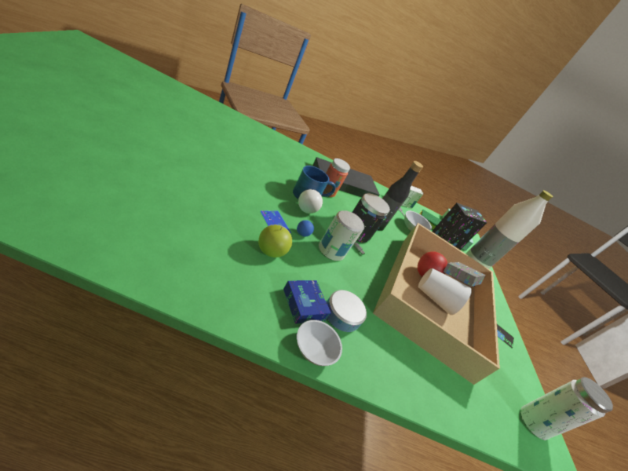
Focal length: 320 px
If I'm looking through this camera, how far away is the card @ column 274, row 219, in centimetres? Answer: 82.5 cm.
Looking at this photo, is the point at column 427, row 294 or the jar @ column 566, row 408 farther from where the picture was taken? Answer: The point at column 427, row 294.
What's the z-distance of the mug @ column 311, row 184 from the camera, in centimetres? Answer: 90.4 cm.
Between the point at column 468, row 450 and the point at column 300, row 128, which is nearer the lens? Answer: The point at column 468, row 450.
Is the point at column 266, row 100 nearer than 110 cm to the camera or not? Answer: No.
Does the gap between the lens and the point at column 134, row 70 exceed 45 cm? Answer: Yes.
